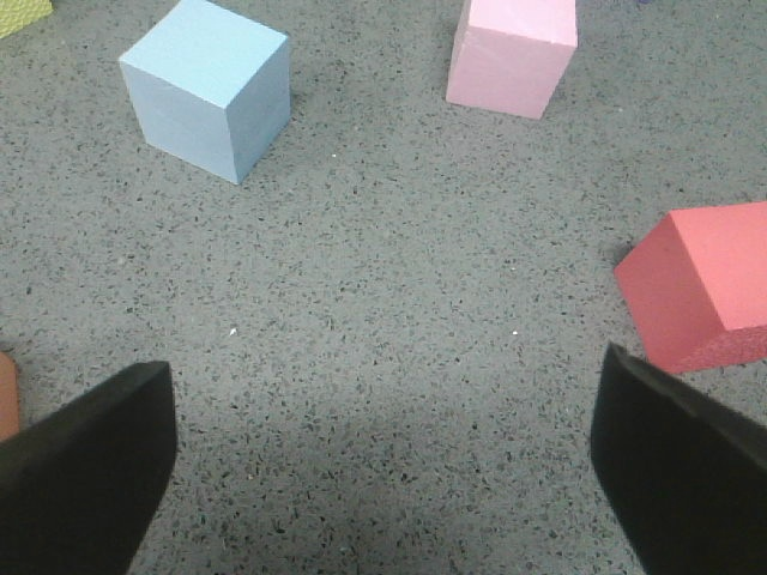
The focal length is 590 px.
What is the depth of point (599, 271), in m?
0.328
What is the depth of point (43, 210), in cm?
30.7
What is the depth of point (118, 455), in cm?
7.9
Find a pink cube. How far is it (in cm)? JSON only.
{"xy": [693, 280], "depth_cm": 26.7}
